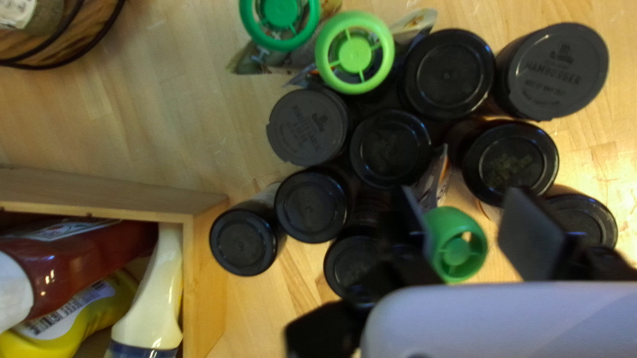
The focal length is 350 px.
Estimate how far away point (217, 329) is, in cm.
33.8
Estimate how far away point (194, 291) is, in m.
0.280
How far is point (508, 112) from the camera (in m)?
0.174
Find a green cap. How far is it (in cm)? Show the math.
Position in the image: (458, 246)
Endpoints: (430, 210), (475, 273)
Span in pixels = √((475 − 430)² + (273 − 210)²) = 77 px
Actual span ≈ 3.2 cm
Distance = focal length × actual span / span in pixels = 350 × 3.2 / 77 = 14.5 cm
